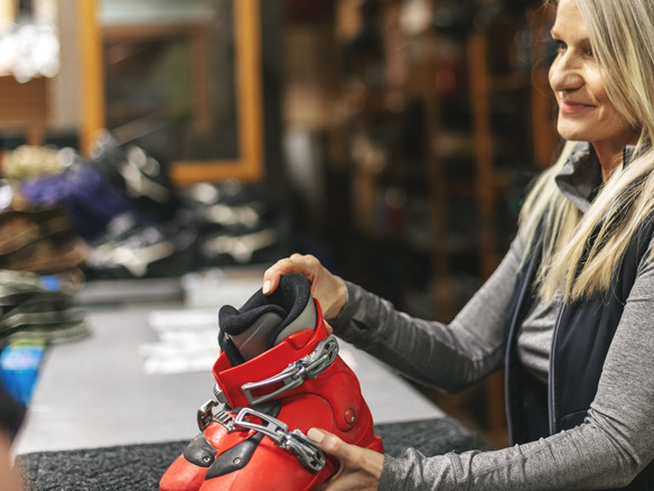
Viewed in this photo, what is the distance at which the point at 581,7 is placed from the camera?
1.17m

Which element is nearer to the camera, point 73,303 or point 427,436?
point 427,436

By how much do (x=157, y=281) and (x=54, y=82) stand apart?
156 centimetres

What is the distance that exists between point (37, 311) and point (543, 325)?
1761mm

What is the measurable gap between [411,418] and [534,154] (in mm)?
3005

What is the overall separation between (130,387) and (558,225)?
115 centimetres

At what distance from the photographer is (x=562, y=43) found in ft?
4.24

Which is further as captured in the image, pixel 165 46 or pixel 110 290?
pixel 165 46

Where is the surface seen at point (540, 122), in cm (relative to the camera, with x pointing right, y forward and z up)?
(106, 416, 61)

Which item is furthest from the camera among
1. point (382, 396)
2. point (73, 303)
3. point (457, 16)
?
point (457, 16)

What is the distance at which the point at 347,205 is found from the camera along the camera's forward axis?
876cm

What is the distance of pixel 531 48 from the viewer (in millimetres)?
4100

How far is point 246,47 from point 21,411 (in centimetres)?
397

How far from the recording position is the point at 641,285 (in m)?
1.07

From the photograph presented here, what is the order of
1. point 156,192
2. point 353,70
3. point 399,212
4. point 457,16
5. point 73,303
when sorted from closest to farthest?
point 73,303
point 156,192
point 457,16
point 399,212
point 353,70

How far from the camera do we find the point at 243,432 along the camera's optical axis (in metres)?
1.06

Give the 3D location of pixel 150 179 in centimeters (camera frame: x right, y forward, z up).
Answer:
(-77, 377, 29)

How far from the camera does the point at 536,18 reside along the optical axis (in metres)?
4.20

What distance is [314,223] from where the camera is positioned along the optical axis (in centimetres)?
891

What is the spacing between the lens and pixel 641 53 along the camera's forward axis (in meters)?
1.15

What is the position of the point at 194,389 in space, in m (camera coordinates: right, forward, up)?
(-0.31, 2.03, -0.34)

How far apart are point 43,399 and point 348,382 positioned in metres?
1.10
